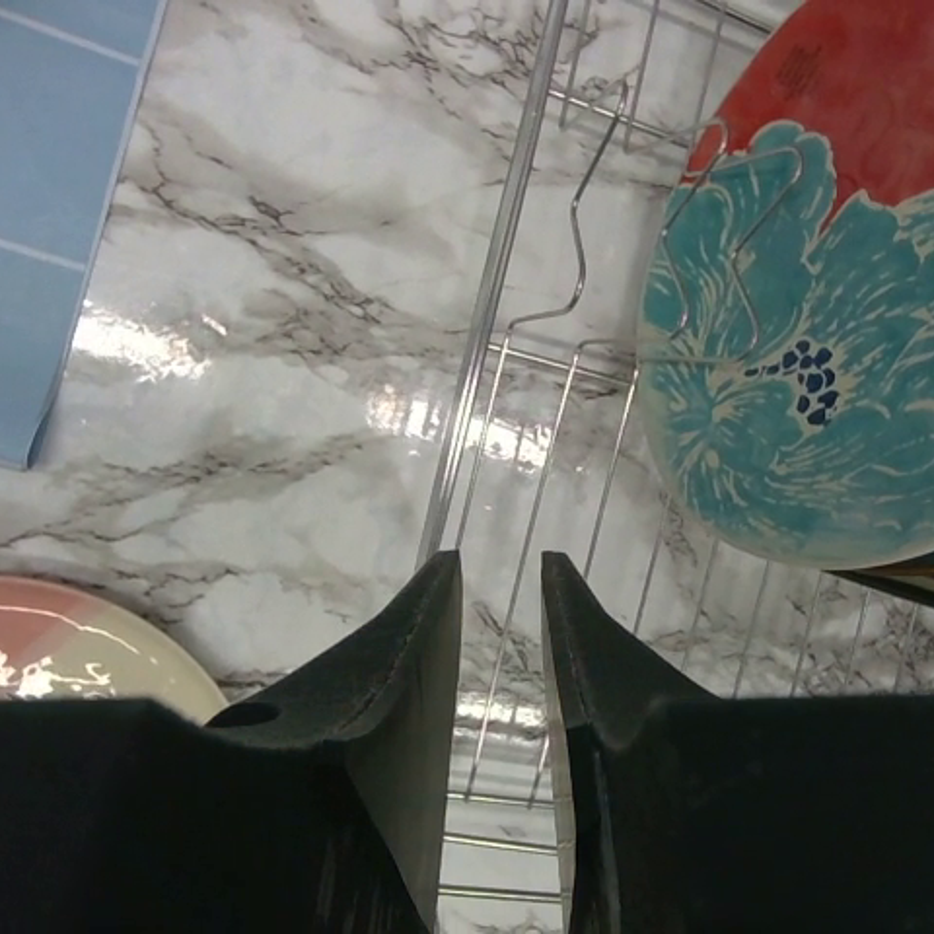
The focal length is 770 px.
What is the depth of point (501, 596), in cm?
35.5
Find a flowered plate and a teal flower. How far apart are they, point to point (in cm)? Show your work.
Flowered plate: pixel (907, 251), depth ≈ 24.5 cm
Teal flower: pixel (812, 448), depth ≈ 25.9 cm
Difference in the image plane ≈ 6.8 cm
Depth difference = 25.9 − 24.5 = 1.4 cm
Straight-line distance = √(difference in the image plane² + depth difference²) = √(6.8² + 1.4²) = 6.9 cm
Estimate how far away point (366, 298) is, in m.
0.33
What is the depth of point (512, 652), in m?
0.36
